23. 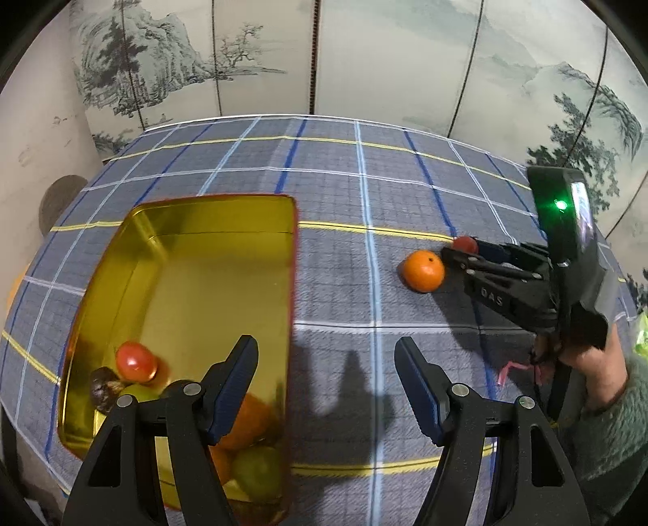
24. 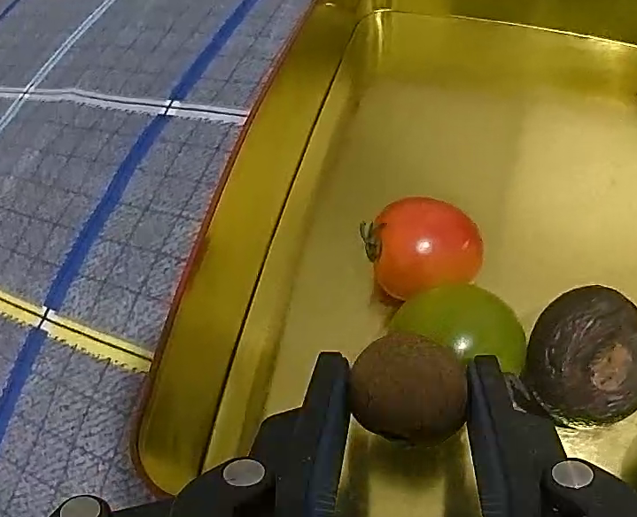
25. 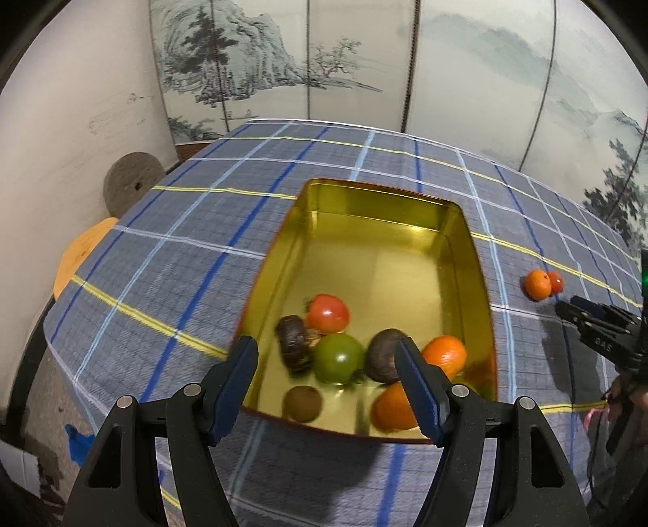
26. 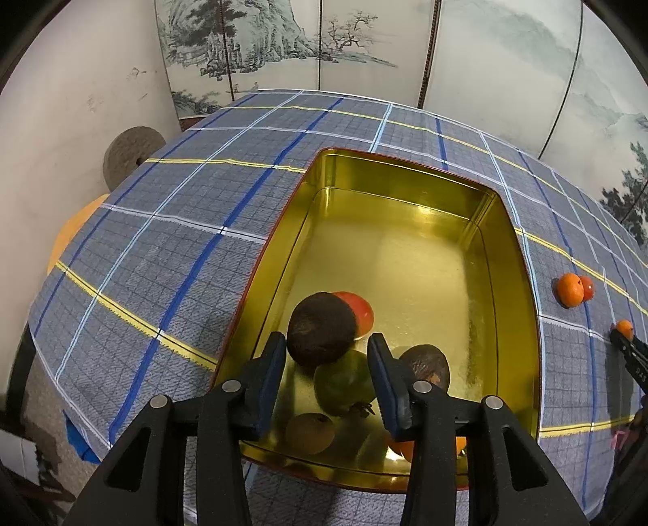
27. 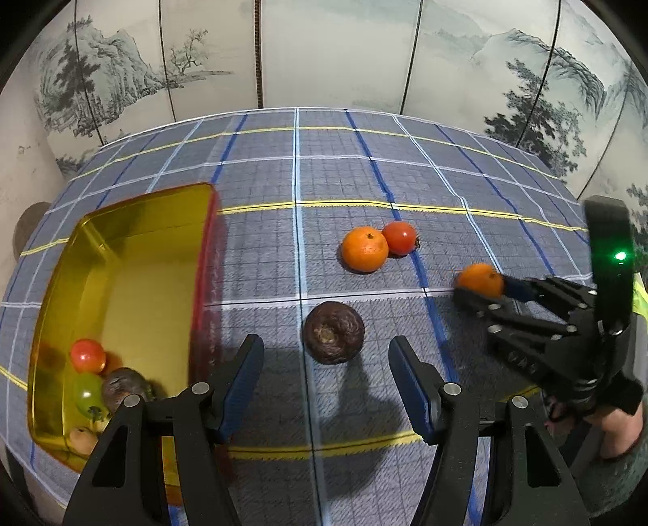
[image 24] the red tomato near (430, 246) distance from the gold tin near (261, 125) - 62 millimetres
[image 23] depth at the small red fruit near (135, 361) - 132 millimetres
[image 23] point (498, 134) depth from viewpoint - 618 millimetres
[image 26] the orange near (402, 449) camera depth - 106 millimetres
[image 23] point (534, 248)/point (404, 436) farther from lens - point (534, 248)
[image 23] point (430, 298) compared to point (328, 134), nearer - point (430, 298)
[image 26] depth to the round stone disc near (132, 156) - 976 millimetres
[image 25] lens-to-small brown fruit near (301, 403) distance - 143 millimetres
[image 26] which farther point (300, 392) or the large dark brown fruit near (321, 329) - point (300, 392)
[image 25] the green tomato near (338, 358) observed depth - 156 millimetres
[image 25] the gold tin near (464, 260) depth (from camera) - 216 millimetres
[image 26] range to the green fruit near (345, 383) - 113 millimetres
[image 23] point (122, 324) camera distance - 169 millimetres
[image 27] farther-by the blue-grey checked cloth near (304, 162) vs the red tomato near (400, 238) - 102 millimetres
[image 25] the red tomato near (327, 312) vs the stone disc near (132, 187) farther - the stone disc
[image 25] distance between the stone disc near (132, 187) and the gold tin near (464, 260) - 1619 millimetres
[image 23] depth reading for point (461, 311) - 201 millimetres
